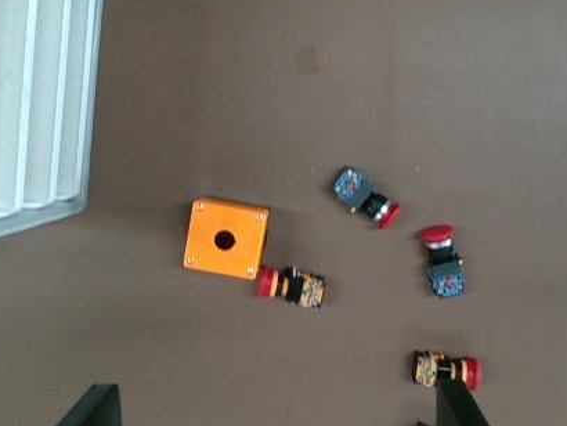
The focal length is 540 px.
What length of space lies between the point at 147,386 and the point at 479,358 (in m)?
0.399

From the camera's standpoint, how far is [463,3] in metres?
0.577

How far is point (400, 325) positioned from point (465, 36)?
0.341 metres

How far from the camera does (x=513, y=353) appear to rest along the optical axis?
24.85 inches

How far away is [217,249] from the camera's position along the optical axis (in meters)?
0.572

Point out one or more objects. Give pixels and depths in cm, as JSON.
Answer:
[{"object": "orange box", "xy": [224, 238], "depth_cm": 57.6}, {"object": "red buttons", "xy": [434, 267], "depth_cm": 59.7}]

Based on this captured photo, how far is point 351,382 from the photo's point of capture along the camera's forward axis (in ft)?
2.120

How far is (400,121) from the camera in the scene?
0.599 metres

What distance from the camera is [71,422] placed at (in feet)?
0.434

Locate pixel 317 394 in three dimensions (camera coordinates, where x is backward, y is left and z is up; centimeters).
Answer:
(-65.0, -4.1, -21.8)

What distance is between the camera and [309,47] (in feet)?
1.947

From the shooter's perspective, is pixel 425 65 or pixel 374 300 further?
pixel 374 300

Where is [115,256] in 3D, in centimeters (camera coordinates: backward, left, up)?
(-63.9, 19.5, -5.0)

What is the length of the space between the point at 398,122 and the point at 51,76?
0.363 metres

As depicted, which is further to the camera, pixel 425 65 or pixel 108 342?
pixel 108 342

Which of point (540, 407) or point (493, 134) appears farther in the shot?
point (540, 407)

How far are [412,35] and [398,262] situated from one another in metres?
0.259

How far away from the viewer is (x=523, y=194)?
60.3 centimetres
